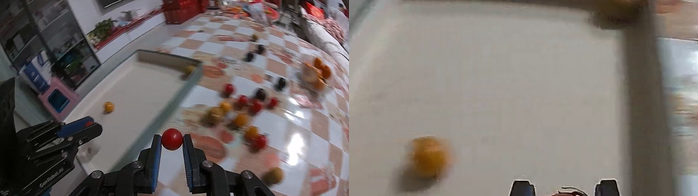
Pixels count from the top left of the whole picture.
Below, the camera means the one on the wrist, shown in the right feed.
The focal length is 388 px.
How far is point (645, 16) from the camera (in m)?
0.281
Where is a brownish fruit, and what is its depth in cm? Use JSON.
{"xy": [620, 1], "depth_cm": 28.4}
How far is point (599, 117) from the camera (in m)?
0.229
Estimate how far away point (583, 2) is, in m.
0.306
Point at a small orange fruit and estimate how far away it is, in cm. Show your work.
Position in the image: (428, 156)
Edges: (429, 136), (429, 181)
Size in pixels = 181 - 136 = 45 px
Real size ≈ 2.2 cm
Distance from the camera = focal length · real size / size in pixels = 388 · 2.2 / 45 = 19.0 cm
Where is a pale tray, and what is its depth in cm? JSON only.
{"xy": [498, 65], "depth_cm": 25.4}
